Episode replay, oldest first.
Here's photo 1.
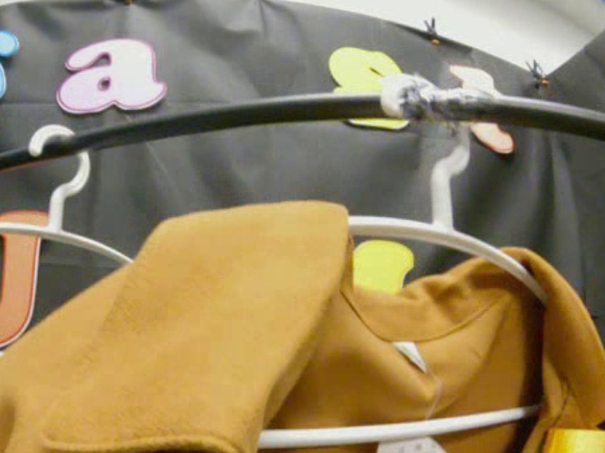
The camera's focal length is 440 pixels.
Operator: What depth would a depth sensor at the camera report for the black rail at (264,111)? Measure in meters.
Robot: 0.223
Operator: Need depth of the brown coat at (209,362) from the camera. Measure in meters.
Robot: 0.094
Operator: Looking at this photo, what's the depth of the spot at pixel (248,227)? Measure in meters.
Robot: 0.140
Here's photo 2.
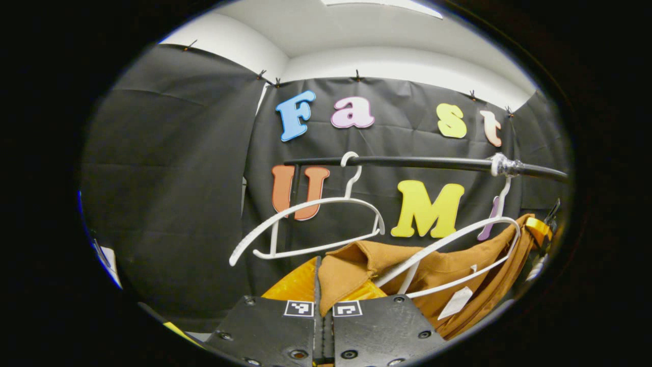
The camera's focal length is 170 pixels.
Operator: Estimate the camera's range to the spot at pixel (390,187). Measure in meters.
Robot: 0.655
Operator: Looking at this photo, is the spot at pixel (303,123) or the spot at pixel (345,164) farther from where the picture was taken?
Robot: spot at pixel (303,123)
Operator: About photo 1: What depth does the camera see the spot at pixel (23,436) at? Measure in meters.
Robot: 0.079
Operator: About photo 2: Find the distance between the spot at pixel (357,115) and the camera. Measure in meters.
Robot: 0.706
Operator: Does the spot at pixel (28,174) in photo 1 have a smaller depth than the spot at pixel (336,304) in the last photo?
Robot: no
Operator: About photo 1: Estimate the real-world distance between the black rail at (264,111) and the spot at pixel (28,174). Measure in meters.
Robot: 0.633
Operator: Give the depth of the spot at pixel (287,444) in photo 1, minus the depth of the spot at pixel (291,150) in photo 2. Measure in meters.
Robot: -0.635
